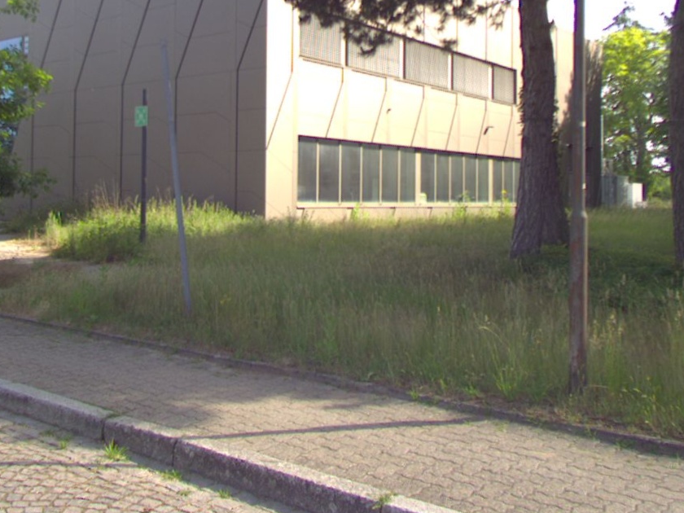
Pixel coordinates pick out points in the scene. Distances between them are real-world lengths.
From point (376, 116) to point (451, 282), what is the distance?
19562 mm

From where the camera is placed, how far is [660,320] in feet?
28.2

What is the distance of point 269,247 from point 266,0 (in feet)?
29.9

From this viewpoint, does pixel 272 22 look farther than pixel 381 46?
Yes

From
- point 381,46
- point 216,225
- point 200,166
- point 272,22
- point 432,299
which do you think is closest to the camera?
point 432,299

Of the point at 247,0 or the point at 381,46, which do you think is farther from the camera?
the point at 247,0

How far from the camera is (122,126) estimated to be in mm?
27473

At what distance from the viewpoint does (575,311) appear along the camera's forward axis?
8.10 m

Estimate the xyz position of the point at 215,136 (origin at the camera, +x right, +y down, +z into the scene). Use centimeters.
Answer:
(-400, -366, 2505)

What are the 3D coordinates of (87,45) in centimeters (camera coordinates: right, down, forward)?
(-932, -749, 2843)

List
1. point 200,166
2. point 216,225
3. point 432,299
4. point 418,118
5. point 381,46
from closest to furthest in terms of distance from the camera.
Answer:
point 432,299
point 381,46
point 216,225
point 200,166
point 418,118

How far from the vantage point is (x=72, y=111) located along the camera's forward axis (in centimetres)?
2907

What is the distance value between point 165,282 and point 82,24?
23.1m

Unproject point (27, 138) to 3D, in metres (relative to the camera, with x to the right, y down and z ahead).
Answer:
(-12.50, -4.52, 30.87)

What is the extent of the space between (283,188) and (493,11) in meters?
15.2

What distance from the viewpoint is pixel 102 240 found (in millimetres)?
17200

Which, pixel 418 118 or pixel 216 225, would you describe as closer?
pixel 216 225

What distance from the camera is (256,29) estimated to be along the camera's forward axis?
77.8 feet

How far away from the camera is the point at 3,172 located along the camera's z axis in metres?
13.2

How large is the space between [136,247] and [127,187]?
11.1 m

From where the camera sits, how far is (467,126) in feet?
112

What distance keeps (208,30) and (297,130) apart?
4.26 metres

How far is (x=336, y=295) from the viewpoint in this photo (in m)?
8.87
